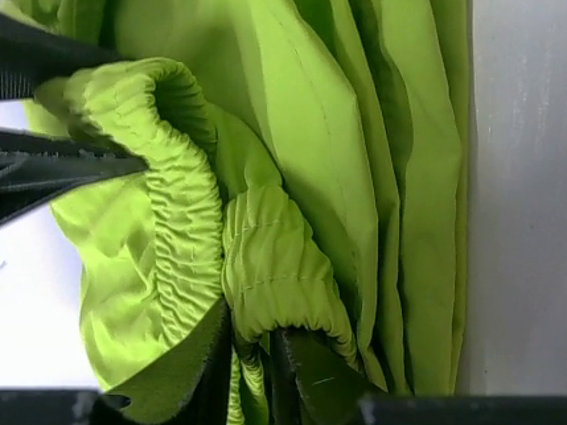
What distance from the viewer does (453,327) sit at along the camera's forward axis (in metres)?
0.132

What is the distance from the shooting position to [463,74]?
124 mm

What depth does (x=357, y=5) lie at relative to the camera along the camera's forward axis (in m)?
0.140

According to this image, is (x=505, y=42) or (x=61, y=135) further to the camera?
(x=61, y=135)

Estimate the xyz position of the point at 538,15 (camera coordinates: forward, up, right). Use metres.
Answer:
(0.099, 0.036, 0.047)

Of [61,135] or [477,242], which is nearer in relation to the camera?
[477,242]

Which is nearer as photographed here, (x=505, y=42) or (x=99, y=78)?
(x=505, y=42)

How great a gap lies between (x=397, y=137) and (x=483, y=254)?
36 millimetres

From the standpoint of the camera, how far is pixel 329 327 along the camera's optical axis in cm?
12.2

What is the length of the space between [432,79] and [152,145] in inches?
3.45

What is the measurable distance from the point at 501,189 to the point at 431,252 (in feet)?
0.083

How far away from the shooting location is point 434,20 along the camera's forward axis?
0.411 ft

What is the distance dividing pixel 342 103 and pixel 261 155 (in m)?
0.032

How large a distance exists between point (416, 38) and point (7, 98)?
14.9 centimetres

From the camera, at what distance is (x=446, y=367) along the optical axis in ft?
0.430

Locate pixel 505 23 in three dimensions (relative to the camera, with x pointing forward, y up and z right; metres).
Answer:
(0.105, 0.037, 0.043)

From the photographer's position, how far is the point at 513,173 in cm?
11.0

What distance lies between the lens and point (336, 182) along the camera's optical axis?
140 millimetres

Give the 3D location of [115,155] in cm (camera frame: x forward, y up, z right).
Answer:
(15.8, 1.8, -5.2)

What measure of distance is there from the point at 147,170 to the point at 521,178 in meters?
0.109

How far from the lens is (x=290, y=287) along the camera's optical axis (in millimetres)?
132
